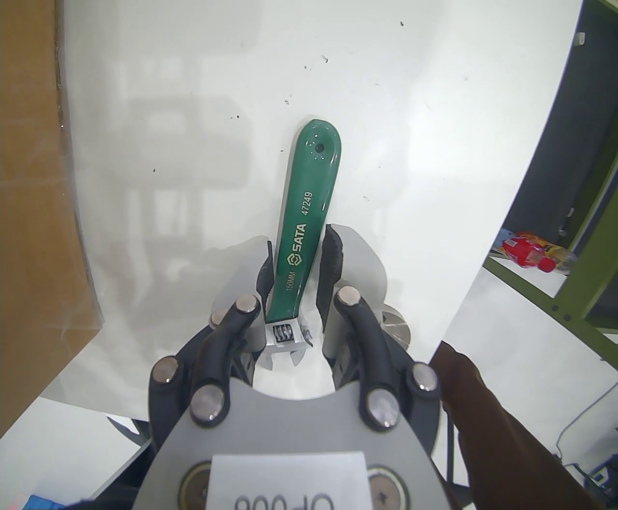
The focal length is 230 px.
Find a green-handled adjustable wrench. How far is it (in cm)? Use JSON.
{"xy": [316, 158], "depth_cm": 10.4}
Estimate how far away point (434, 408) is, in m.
0.063
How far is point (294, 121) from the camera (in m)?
0.105
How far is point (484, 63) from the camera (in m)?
0.090
